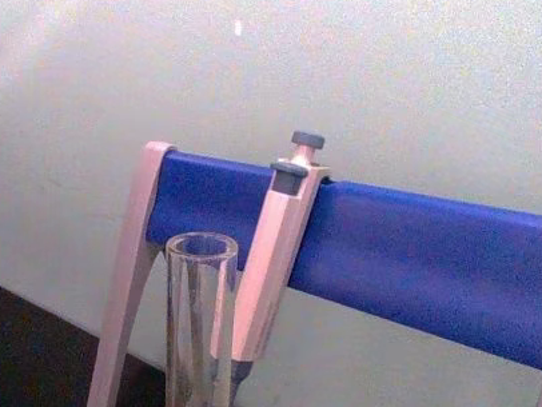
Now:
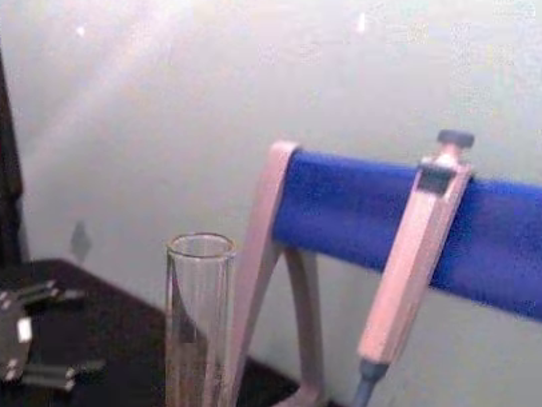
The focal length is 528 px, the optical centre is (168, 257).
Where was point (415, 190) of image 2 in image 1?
[271, 189]
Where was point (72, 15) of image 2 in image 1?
out of view
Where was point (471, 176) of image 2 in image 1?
[324, 178]
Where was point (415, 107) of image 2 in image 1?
[289, 113]
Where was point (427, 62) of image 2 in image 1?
[298, 70]
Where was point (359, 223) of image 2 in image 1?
[226, 224]
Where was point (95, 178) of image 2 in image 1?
out of view
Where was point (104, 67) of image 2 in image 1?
out of view
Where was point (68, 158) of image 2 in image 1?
out of view
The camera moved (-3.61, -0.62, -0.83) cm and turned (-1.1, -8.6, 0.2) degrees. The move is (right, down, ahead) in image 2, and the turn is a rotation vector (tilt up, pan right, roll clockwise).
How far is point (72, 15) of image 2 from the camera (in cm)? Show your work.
Same point in image 1: out of view, so can't triangulate
Depth ≈ 75.0 cm
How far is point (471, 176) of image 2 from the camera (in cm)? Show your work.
Same point in image 1: (324, 178)
Lens distortion: small
Corrected for the turn = (324, 178) rotated by (1.1, 8.6, -0.2) degrees = (415, 162)
Parallax in x = 415 − 471 = -56 px
Pixels from centre = 415 − 168 = 247 px
Depth = (focal length × move right − pixels from centre × move ahead) ÷ parallax = (528 × (-3.61) − 247 × (-0.83)) ÷ (-56) = (-1906.08 − (-205.01)) ÷ (-56) = -1701.07 ÷ (-56) = 30.4 cm
